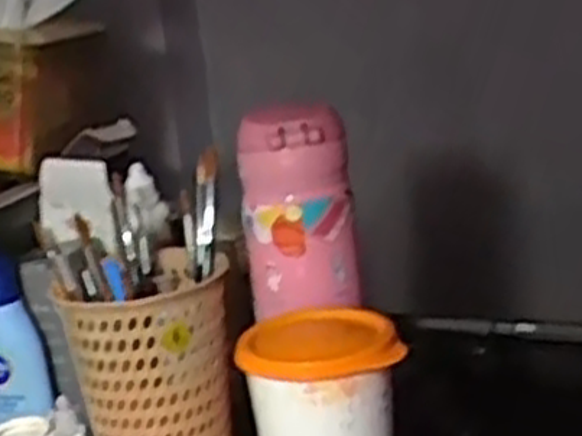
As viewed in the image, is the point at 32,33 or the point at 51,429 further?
the point at 32,33

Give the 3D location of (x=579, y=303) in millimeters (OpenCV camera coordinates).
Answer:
(280, 84, 1070)

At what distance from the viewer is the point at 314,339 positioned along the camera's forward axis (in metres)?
0.556

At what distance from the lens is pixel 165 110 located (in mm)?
1154

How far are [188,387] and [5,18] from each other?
330mm

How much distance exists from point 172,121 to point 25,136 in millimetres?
441

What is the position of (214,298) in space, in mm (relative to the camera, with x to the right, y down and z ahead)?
(-43, 45, 596)

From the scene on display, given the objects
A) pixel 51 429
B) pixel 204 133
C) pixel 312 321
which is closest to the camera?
pixel 312 321

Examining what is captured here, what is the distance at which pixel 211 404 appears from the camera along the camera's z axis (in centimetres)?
58.5

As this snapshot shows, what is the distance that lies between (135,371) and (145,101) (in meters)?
0.649

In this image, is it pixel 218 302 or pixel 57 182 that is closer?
pixel 218 302

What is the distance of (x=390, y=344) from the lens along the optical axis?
51.6 centimetres

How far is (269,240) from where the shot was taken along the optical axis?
1.938 ft

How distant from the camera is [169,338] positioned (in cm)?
56.3

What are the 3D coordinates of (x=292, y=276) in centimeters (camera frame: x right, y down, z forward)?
(0.1, 3.2, 58.8)

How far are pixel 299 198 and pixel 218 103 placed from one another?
78.2 cm

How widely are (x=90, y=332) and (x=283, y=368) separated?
12.3cm

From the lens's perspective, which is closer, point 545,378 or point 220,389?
point 220,389

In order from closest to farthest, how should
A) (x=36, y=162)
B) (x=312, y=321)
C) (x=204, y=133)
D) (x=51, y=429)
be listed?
(x=312, y=321), (x=51, y=429), (x=36, y=162), (x=204, y=133)

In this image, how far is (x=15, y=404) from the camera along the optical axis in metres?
0.664

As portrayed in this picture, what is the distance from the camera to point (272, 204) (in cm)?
58.7

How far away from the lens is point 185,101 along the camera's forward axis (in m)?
1.137

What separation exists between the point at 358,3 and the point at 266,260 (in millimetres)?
396
